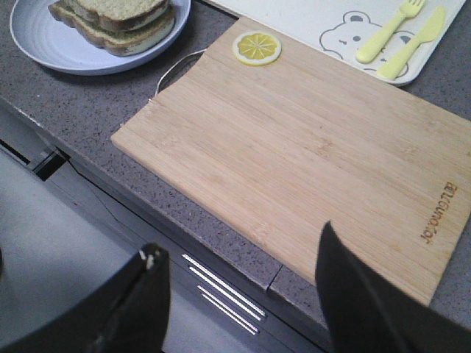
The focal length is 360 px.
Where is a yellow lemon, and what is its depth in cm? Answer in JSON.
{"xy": [255, 48], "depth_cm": 43.6}
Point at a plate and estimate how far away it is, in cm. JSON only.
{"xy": [54, 44], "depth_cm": 46.7}
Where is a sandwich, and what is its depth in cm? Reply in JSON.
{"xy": [125, 27], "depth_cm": 42.6}
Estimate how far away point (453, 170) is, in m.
0.354
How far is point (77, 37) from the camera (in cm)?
47.3
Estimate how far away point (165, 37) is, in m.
0.464
